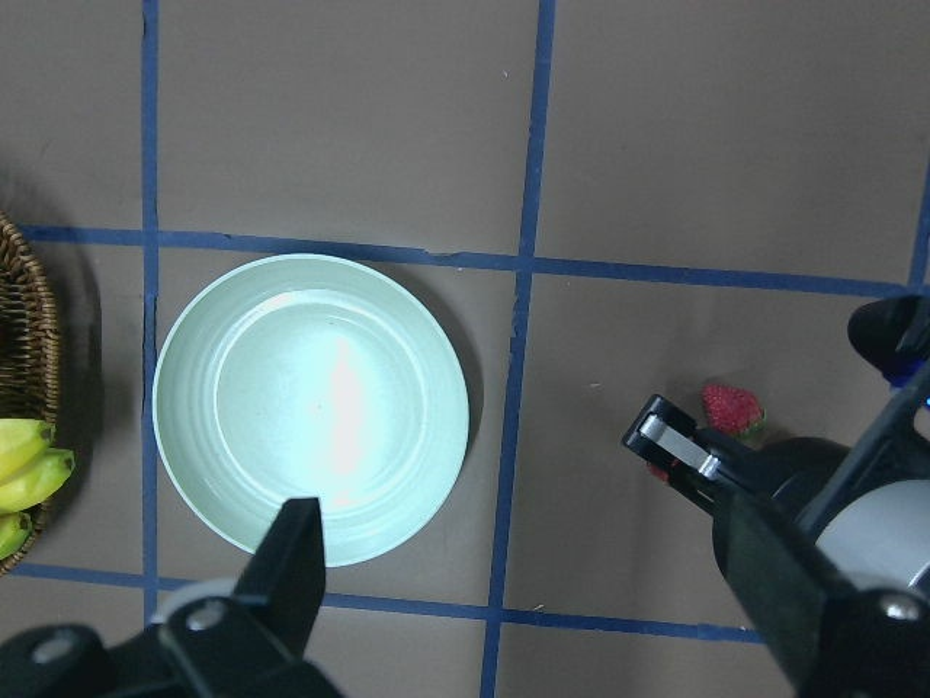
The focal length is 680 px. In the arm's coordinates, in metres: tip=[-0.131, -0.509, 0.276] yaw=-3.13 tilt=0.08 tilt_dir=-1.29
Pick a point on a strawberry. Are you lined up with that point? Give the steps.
Strawberry: at (734, 413)
Going straight down, the gripper lands at: (514, 351)
Offset right in the picture ~ 0.131 m
Offset up in the picture ~ -0.036 m
Picture right, in the arm's axes = (cos(yaw), sin(yaw)) = (cos(-3.13), sin(-3.13)) = (-1.000, -0.012)
Picture up, in the arm's axes = (-sin(yaw), cos(yaw)) = (0.012, -1.000)
Move = offset right * picture right + offset up * picture up = 0.131 * (-1.000, -0.012) + (-0.036) * (0.012, -1.000) = (-0.131, 0.034) m
New position = tip + move = (-0.131, -0.509) + (-0.131, 0.034) = (-0.262, -0.475) m
Length of the move = sqrt((-0.131)**2 + 0.034**2) = 0.135 m
Lined up (within 0.02 m)? 0.135 >= 0.02, so no
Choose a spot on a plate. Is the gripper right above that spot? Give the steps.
Plate: at (308, 378)
Going straight down, the gripper lands at: (514, 351)
Offset right in the picture ~ -0.131 m
Offset up in the picture ~ -0.014 m
Picture right, in the arm's axes = (cos(yaw), sin(yaw)) = (cos(-3.13), sin(-3.13)) = (-1.000, -0.012)
Picture up, in the arm's axes = (-sin(yaw), cos(yaw)) = (0.012, -1.000)
Move = offset right * picture right + offset up * picture up = -0.131 * (-1.000, -0.012) + (-0.014) * (0.012, -1.000) = (0.131, 0.016) m
New position = tip + move = (-0.131, -0.509) + (0.131, 0.016) = (0.000, -0.493) m
Length of the move = sqrt(0.131**2 + 0.016**2) = 0.132 m
Lined up (within 0.02 m)? 0.132 >= 0.02, so no
